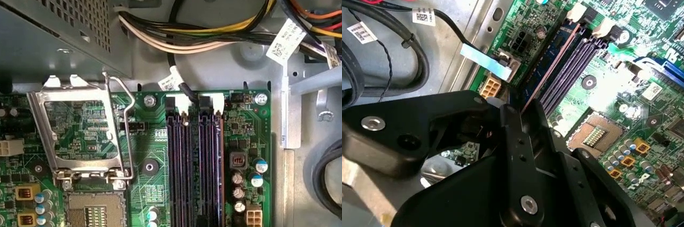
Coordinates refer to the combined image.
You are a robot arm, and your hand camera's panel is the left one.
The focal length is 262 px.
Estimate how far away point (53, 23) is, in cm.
8.5
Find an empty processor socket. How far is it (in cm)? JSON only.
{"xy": [93, 220], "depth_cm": 17.7}
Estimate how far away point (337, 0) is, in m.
0.144
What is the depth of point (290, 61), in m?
0.172
